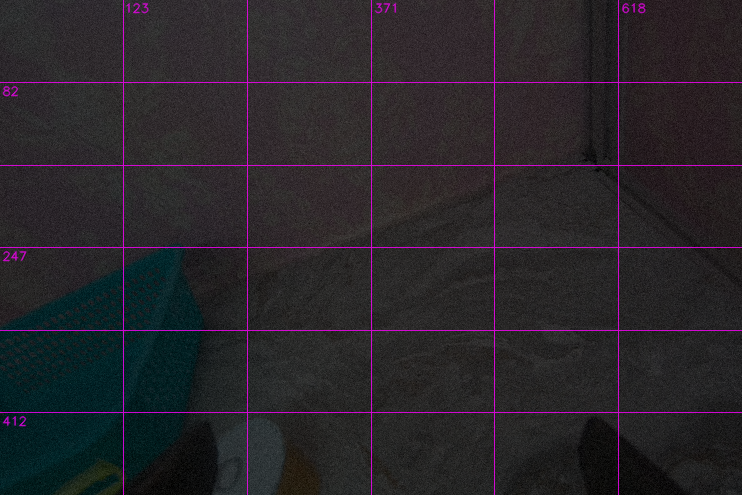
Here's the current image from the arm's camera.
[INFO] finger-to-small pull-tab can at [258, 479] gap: 225 mm.
